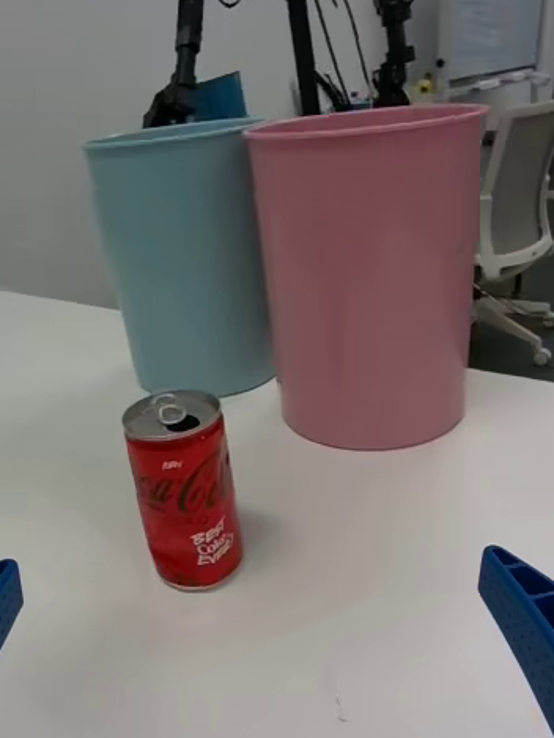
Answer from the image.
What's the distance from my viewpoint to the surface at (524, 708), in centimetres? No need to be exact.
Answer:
26 centimetres
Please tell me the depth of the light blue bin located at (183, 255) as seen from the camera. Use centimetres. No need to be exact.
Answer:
50 centimetres
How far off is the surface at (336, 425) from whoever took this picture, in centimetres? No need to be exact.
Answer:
46 centimetres
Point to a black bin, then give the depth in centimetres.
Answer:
not in view
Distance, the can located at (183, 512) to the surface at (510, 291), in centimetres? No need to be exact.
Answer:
304 centimetres
